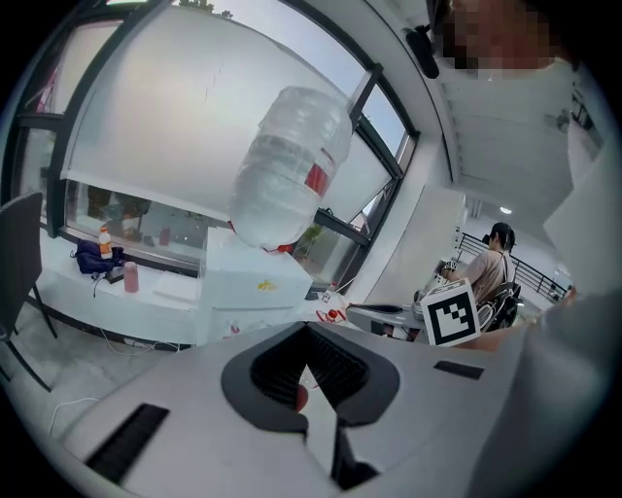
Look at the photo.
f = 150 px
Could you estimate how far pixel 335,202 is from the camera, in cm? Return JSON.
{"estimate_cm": 130.4}

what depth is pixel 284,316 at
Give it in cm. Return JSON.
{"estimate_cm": 46.1}

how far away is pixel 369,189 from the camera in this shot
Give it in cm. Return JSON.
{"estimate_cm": 141.3}

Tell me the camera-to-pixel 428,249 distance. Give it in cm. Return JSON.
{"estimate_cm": 110.6}

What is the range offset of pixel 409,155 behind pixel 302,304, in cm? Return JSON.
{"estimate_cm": 22.0}

